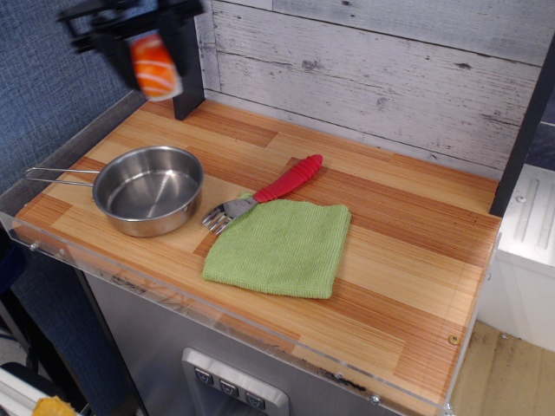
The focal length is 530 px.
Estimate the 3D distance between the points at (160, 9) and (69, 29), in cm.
6.6
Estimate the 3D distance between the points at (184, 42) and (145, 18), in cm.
3.1
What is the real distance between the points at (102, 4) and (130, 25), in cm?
2.3
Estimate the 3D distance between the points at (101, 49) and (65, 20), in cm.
3.0
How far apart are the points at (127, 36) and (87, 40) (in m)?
0.028
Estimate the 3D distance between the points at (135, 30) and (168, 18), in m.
0.029
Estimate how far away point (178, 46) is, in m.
0.385
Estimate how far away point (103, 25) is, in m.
0.375
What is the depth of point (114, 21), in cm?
38.8
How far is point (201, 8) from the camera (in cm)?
37.9
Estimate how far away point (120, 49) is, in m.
0.382
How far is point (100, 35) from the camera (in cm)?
37.1
